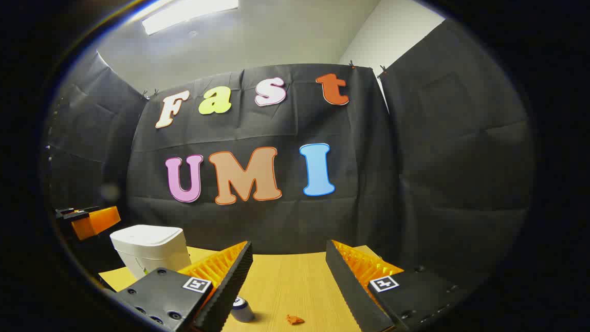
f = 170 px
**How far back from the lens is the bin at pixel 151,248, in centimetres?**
22.4 centimetres

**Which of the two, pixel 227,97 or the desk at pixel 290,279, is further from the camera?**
pixel 227,97

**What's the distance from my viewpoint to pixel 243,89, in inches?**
39.2 inches

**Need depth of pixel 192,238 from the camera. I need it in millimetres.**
796 millimetres

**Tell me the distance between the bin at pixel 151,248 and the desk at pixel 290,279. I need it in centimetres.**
54.8 centimetres

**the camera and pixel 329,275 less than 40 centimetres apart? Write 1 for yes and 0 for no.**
0

